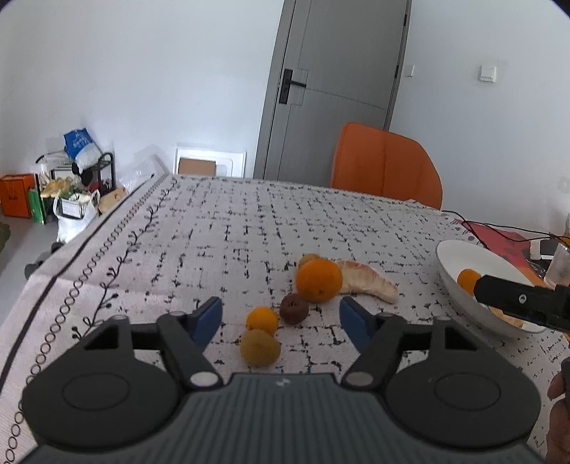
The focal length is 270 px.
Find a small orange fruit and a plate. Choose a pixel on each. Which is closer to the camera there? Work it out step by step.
Small orange fruit: at (262, 318), depth ≈ 19.1 cm
Plate: at (456, 255), depth ≈ 33.2 cm
Comparison: 19.1 < 33.2
Closer to the camera: small orange fruit
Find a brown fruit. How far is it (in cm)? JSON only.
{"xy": [260, 350], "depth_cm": 16.7}
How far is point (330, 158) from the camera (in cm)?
174.4
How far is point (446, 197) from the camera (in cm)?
114.3
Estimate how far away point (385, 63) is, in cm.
143.3
